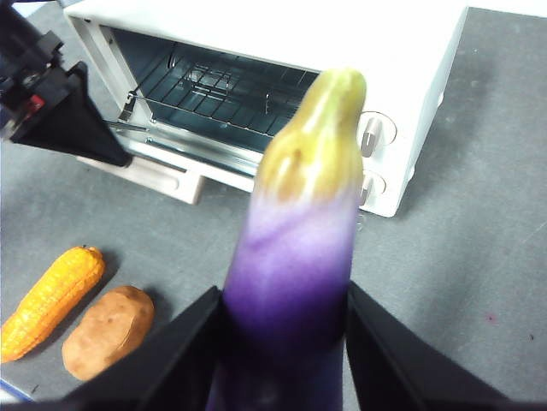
Q: Guess how far the table @ (479, 258) is from the lens. Answer in millimetres. Tell me briefly.
A: Roughly 409 mm.
Q: What is the true 3D distance from the eggplant @ (295, 283) to the table @ (479, 258)? Answer in millimetres. Tell me briefly.
A: Roughly 376 mm.
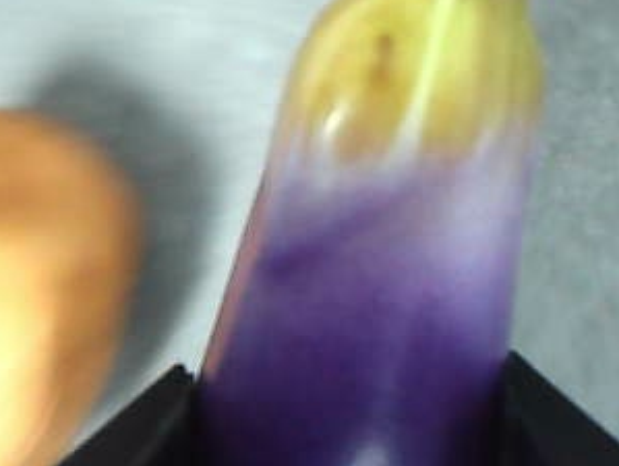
Q: Guess how far the spot at pixel (135, 413) is from the lens. Answer in millimetres. Tell me briefly.
A: Roughly 108 mm.
Q: What is the true 3D distance from the spot at pixel (52, 166) to the spot at pixel (50, 154)? Answer in millimetres. Tell me briefly.
A: Roughly 3 mm.
